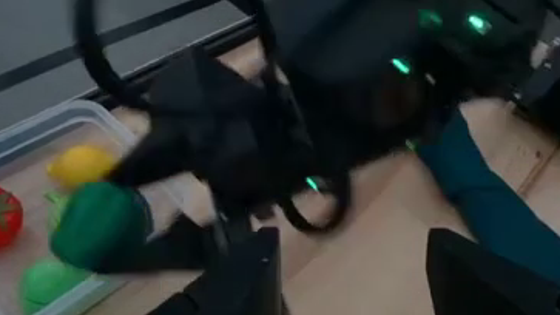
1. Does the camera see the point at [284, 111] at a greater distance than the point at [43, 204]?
No
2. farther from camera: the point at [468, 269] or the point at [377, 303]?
The point at [377, 303]
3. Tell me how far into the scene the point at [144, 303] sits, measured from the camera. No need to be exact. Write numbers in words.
Forty-three centimetres
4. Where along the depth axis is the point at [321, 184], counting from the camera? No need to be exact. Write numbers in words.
Twenty-nine centimetres
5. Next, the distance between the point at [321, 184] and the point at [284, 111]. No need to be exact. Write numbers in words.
Six centimetres
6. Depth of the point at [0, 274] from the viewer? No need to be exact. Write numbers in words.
Forty-three centimetres
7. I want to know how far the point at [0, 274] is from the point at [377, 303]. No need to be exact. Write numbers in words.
Thirty-three centimetres
